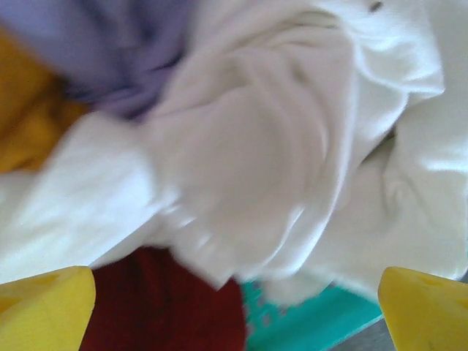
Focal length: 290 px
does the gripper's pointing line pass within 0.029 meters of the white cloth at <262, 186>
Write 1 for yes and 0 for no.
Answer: 1
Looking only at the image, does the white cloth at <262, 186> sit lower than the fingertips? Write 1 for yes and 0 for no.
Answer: 0
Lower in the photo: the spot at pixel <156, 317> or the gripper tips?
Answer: the spot at pixel <156, 317>
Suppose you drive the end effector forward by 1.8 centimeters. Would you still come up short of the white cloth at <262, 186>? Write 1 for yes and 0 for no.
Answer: 1
